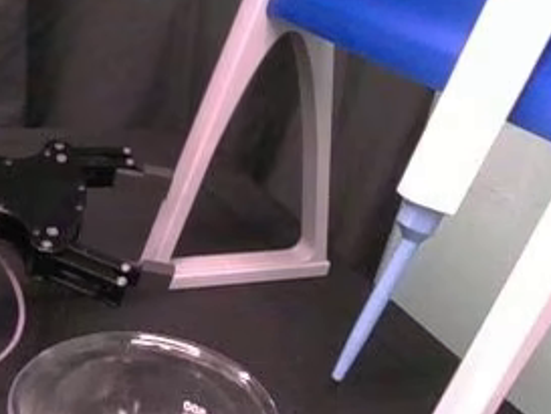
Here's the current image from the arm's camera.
Q: how far past the surface at [9, 211] is the surface at [384, 186], depth-wise
Use a full sentence.
A: The distance from the camera to the surface at [384, 186] minus the distance to the surface at [9, 211] comes out to 65cm.
Q: Tell me which of the surface at [37, 400] and the surface at [265, 176] sits nearer to the lens. Answer in a sentence.
A: In the comparison between the surface at [37, 400] and the surface at [265, 176], the closer to the camera is the surface at [37, 400].
Q: The surface at [140, 27] to the surface at [9, 211], how far? Answer in a sentence.
A: The vector from the surface at [140, 27] to the surface at [9, 211] has a length of 52cm.
Q: What's the camera depth reading for the surface at [140, 27]? Answer in a sentence.
A: The surface at [140, 27] has a depth from the camera of 88cm.
Q: Find the distance between the surface at [487, 65] and the camera. Answer in a sentence.
A: The z-distance from the camera to the surface at [487, 65] is 36cm.
Q: What distance is the surface at [327, 275] from the camera at? Answer in a sentence.
A: The image puts the surface at [327, 275] at a depth of 67cm.
